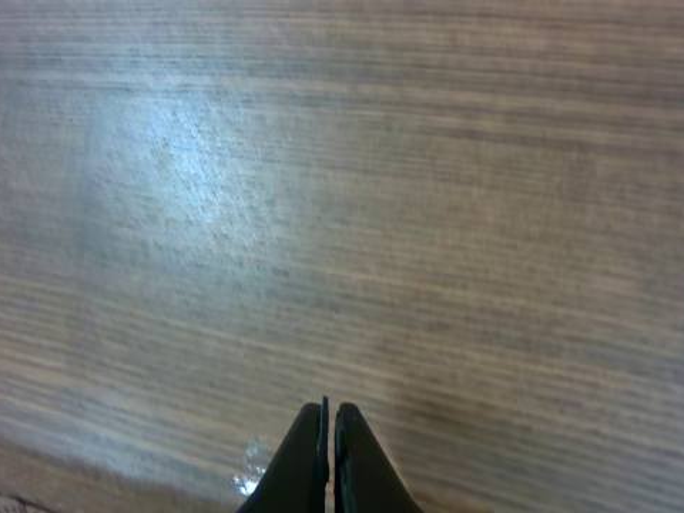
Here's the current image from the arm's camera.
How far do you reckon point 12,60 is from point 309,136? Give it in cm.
My estimate is 10.6 centimetres.
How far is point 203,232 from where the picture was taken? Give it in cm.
Point 203,232 sits about 13.0 centimetres away.
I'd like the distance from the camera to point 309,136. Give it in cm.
Roughly 12.5 centimetres.
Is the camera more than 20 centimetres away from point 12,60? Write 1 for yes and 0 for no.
0
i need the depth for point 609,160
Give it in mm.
Roughly 109 millimetres from the viewpoint.
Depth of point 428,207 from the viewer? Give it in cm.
The depth is 11.8 centimetres.
